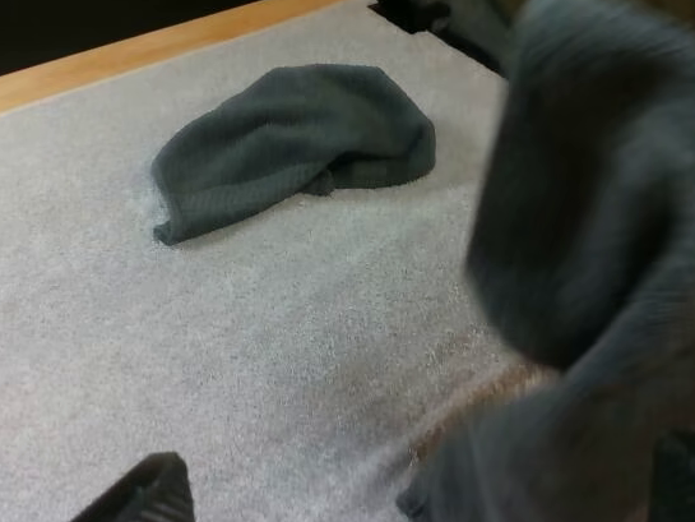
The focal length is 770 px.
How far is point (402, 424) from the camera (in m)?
0.431
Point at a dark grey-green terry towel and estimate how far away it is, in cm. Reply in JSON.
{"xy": [316, 129], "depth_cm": 57.5}
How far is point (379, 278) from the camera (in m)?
0.510
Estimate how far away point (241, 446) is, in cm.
40.2
